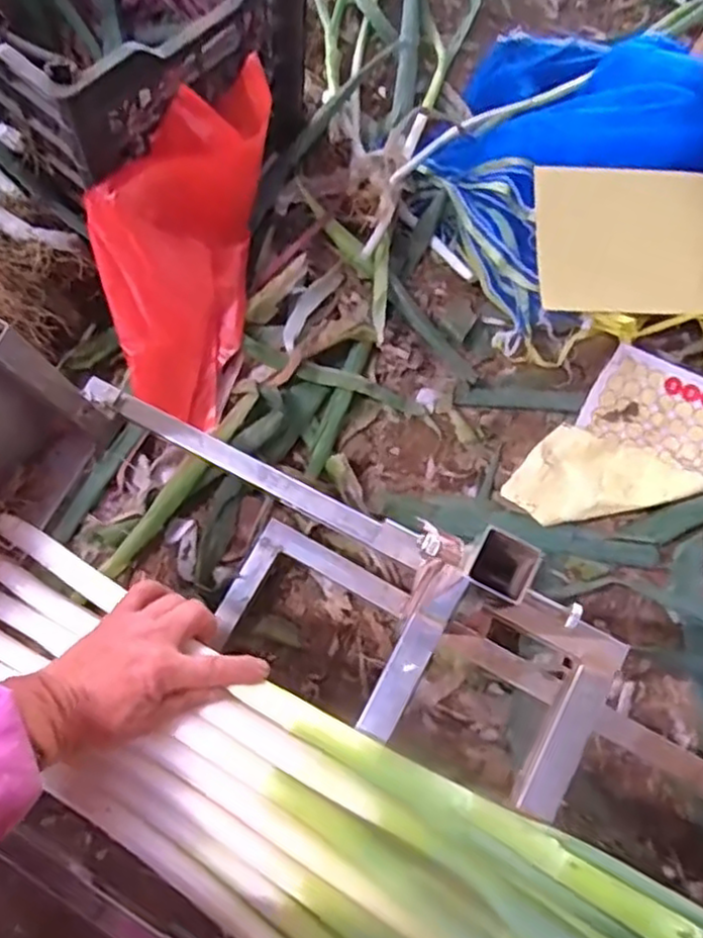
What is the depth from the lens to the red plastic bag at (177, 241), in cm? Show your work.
Edge pixels: (251, 52), (203, 430)
True size parallel to the image plane ≈ 41.3 cm
Size in pixels = √((251 − 203)² + (430 − 52)²) = 381 px
Focal length ≈ 690 px
Distance from the camera = focal length × true size / size in pixels = 690 × 41.3 / 381 = 74.8 cm
